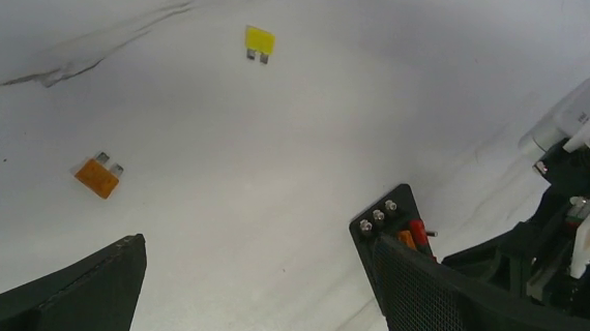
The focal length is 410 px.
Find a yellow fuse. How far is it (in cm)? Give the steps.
Location: (260, 41)
Edge pixels: (254, 59), (262, 30)
Span in pixels = sqrt((262 - 254)^2 + (59 - 30)^2) = 30 px
True span: about 2.0 cm
Distance from the camera = focal length * true span / span in pixels = 410 * 2.0 / 30 = 27.3 cm
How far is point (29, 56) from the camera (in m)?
0.19
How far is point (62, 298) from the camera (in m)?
0.10
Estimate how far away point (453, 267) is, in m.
0.29
